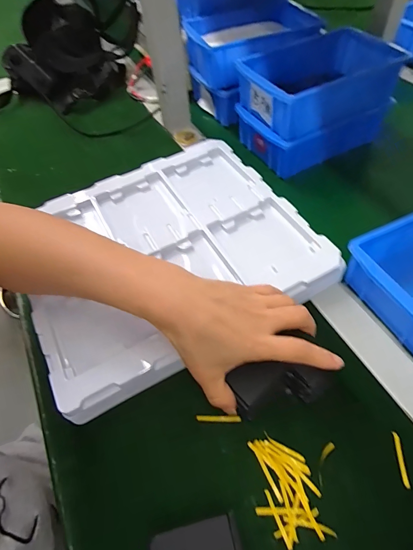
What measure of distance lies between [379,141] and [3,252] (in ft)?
1.818

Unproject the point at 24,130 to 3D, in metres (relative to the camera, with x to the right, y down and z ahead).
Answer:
(-0.338, -0.268, 0.619)

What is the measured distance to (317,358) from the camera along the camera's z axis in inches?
11.06

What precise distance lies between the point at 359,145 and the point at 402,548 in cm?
50.5

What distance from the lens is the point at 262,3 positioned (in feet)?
1.919

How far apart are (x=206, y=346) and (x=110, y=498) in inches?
5.91

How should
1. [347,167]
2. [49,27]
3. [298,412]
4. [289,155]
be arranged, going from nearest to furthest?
1. [298,412]
2. [289,155]
3. [347,167]
4. [49,27]

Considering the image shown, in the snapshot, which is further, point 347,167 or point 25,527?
point 347,167

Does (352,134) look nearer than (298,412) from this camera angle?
No

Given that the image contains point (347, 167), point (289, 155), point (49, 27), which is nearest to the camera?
point (289, 155)

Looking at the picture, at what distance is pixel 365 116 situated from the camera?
1.564ft

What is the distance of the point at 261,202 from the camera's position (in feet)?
1.403

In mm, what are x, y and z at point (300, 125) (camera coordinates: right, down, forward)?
(123, -196, 436)

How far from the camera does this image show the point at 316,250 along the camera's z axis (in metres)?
0.377

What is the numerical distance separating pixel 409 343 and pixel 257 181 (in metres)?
0.266

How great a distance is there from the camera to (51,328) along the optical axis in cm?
34.5

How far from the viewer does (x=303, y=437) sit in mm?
300

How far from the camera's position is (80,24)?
2.324 ft

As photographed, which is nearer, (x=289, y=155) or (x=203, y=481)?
(x=203, y=481)

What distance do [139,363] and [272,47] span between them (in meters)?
0.483

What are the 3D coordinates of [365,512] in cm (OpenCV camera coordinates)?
(12.4, 18.6, 26.0)

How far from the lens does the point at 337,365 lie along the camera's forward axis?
28.8 cm

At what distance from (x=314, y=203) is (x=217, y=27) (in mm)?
352
